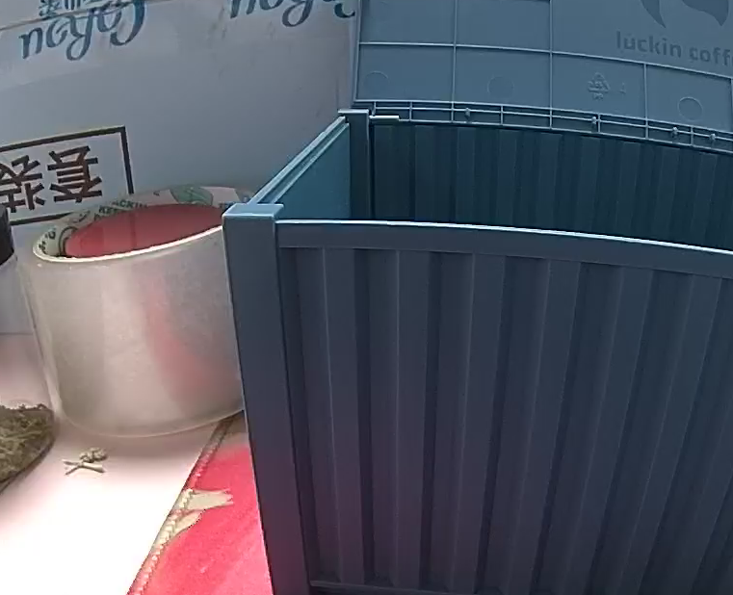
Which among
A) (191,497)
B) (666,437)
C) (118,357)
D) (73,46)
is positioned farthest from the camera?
(73,46)

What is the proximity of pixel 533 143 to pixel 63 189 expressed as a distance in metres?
0.194

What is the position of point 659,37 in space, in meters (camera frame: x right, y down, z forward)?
(0.090, -0.087, 0.207)

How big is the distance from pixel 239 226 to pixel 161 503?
0.109 meters

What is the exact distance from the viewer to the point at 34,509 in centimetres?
19.6

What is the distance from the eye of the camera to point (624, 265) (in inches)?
4.51

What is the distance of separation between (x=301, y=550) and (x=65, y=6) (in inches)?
9.18

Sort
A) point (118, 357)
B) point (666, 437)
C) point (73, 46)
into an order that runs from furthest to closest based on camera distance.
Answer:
point (73, 46)
point (118, 357)
point (666, 437)

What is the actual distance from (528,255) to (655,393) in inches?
1.40

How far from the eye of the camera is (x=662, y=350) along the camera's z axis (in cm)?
12.0

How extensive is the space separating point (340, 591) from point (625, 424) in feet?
0.250

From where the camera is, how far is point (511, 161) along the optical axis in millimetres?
215

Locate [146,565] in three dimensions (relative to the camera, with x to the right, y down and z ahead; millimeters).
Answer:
(-58, 68, 173)

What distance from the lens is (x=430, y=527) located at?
14.4 cm

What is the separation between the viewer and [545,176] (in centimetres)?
21.5

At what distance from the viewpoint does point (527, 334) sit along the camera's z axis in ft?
0.403

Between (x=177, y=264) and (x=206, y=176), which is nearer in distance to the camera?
(x=177, y=264)

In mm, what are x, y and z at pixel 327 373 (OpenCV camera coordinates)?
(-7, 14, 132)

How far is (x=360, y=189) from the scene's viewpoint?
0.735 ft

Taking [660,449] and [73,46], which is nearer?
[660,449]

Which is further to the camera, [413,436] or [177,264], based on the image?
[177,264]

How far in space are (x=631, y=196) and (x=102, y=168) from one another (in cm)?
20.6

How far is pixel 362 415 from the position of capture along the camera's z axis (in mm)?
135
